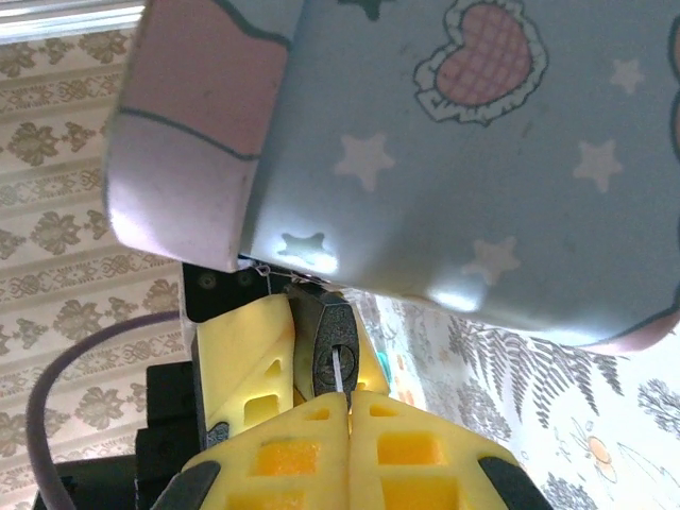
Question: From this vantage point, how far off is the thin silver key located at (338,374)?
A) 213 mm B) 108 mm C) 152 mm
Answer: B

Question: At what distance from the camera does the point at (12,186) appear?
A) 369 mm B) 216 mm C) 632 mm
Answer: C

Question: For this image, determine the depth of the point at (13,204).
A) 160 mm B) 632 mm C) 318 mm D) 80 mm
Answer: B

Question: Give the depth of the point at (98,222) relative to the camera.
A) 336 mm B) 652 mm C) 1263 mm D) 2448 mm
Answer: B

